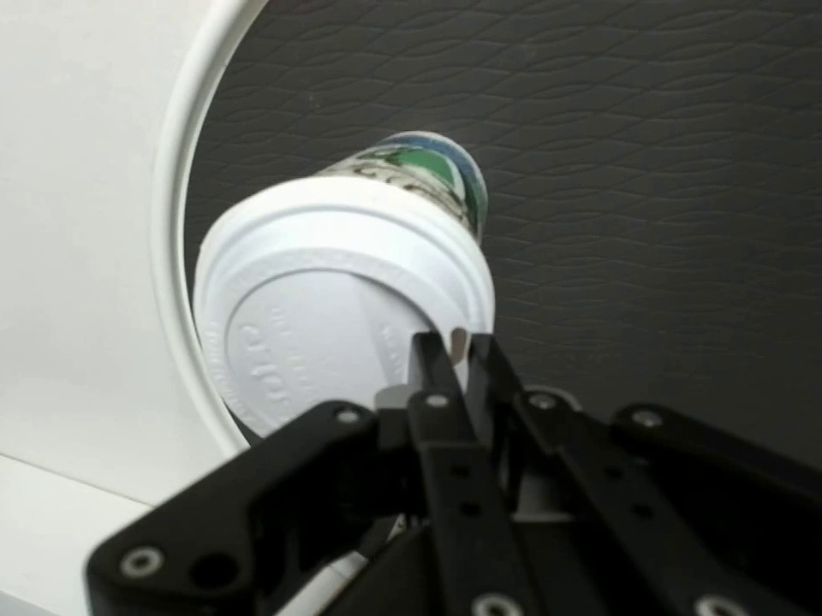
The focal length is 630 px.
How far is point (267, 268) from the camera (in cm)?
16.4
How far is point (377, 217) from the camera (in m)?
0.162
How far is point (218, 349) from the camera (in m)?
0.180
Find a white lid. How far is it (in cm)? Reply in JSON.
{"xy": [342, 268], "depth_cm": 16.1}
